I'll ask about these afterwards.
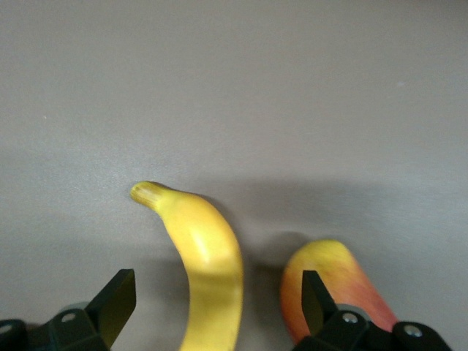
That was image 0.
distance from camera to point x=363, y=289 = 16.9 cm.
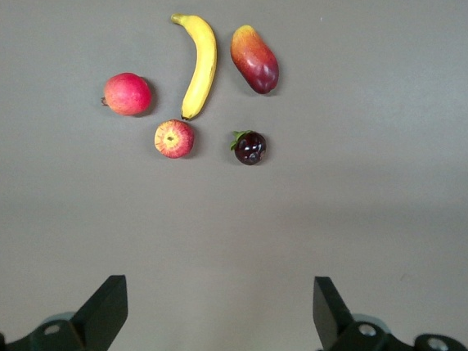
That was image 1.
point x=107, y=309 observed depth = 13.0 cm.
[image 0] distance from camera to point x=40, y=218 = 20.9 cm.
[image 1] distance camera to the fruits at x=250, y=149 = 56.2 cm.
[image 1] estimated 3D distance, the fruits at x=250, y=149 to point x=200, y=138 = 11.2 cm.
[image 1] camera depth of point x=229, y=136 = 61.3 cm.
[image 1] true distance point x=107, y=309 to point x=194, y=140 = 50.4 cm.
